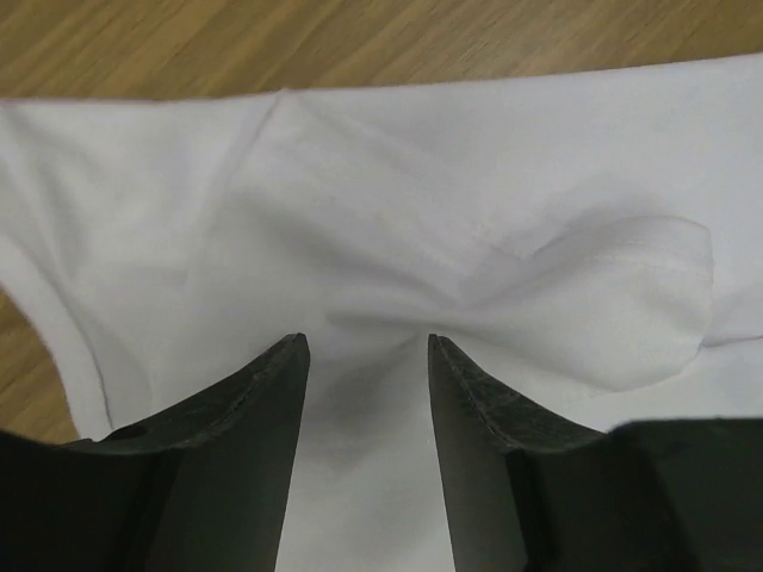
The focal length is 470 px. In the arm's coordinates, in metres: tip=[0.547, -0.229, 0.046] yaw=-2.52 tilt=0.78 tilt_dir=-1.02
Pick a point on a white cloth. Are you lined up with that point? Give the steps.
White cloth: pixel (533, 221)
Spot straight below the gripper: (365, 332)
Gap right in the image ≈ 0.060 m
Gap up in the image ≈ 0.039 m
Image right, in the arm's axes = (cos(yaw), sin(yaw)) = (cos(-2.52), sin(-2.52)) = (-0.813, -0.582)
Image up, in the arm's axes = (-sin(yaw), cos(yaw)) = (0.582, -0.813)
Move = gap right × image right + gap up × image up = 0.060 × (-0.813, -0.582) + 0.039 × (0.582, -0.813) = (-0.026, -0.067) m
Target = tip + move = (0.547, -0.229) + (-0.026, -0.067) = (0.521, -0.296) m
Distance to move = √((-0.026)² + (-0.067)²) = 0.072 m
Lined up (within 0.02 m)? 0.072 ≥ 0.02, so no
